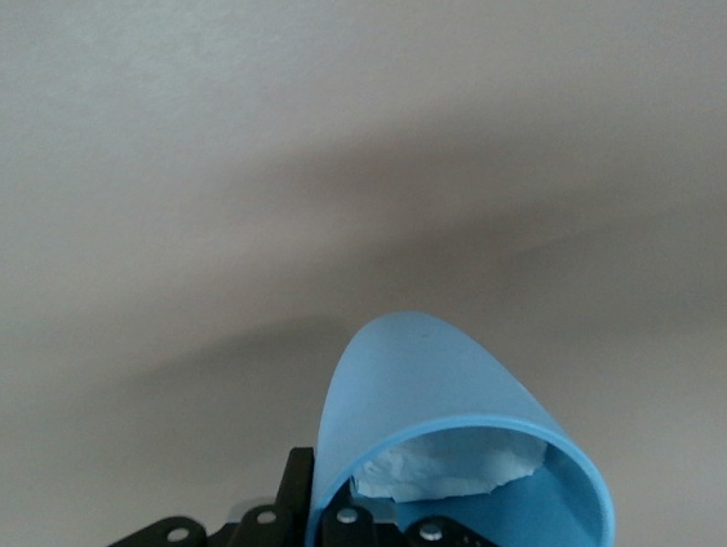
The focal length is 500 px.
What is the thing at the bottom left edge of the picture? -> It's a black gripper part with round holes in it.
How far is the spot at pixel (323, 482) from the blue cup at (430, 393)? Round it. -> Close to 4 centimeters.
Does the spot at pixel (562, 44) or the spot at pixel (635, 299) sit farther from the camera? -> The spot at pixel (635, 299), it's more distant.
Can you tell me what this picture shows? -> A black gripper is at the bottom of the view beside a tipped blue cup with something white and crumpled inside, against a plain pale grey surface with soft shadows.
